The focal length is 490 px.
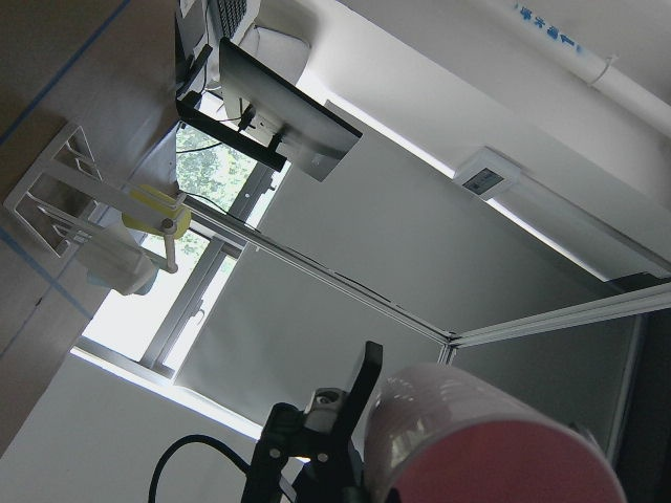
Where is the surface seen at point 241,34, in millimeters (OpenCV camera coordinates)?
(-293, -684, 1511)

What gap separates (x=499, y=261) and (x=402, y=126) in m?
0.999

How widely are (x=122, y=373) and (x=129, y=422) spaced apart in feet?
0.744

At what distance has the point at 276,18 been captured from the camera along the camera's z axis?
7.739ft

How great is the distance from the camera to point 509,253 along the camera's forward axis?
2941 mm

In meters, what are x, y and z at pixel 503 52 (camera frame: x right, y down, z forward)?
(0.783, -0.942, 2.275)

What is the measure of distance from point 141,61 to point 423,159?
2336 mm

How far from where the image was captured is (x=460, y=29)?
2241 millimetres

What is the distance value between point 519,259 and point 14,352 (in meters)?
2.698

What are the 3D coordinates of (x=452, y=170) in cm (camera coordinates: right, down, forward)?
(67.6, -48.8, 283.2)

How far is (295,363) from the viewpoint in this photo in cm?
249.0

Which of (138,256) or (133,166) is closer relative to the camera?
(138,256)

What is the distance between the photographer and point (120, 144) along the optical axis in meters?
0.797

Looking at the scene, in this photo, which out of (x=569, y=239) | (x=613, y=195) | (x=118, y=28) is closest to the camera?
(x=118, y=28)

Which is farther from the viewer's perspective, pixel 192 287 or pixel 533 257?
pixel 533 257

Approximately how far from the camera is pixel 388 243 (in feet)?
9.078

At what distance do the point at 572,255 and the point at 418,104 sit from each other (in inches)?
54.45

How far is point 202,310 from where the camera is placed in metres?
2.604

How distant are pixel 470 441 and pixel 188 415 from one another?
2.297 m

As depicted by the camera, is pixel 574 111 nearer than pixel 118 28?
No

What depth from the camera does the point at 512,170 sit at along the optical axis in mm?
2514

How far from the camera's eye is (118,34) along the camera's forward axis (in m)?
0.607

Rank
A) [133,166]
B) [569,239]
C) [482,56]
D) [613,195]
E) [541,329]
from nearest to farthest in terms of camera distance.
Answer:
[133,166]
[541,329]
[482,56]
[613,195]
[569,239]
